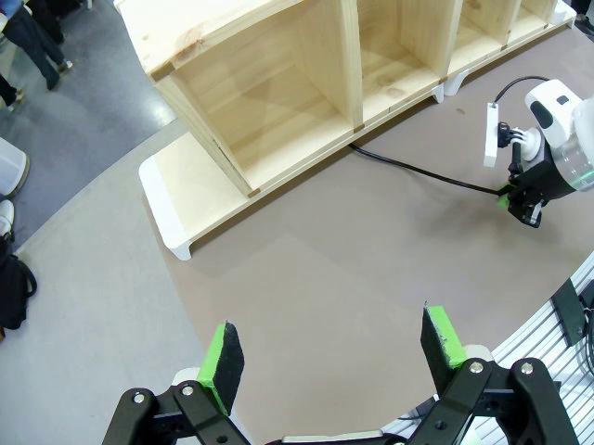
Comparing the point at (30, 396) and the point at (579, 318), the smaller distance from the camera belongs to the point at (579, 318).
In the comparison between the point at (127, 134) and the point at (501, 146), the closer to the camera is the point at (501, 146).
The depth of the point at (70, 235) exceeds that of the point at (497, 231) by 950 mm.
